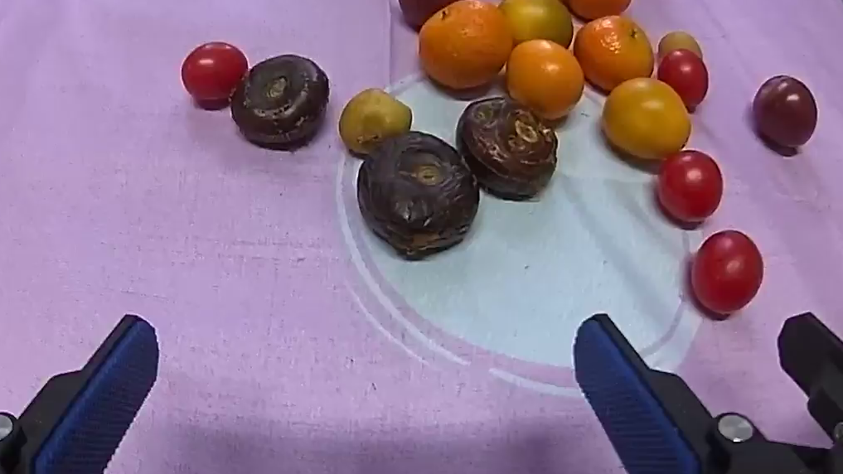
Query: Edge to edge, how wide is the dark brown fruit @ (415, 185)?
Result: About 4.4 centimeters.
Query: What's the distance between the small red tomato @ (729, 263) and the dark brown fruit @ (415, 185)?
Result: About 12.1 centimeters.
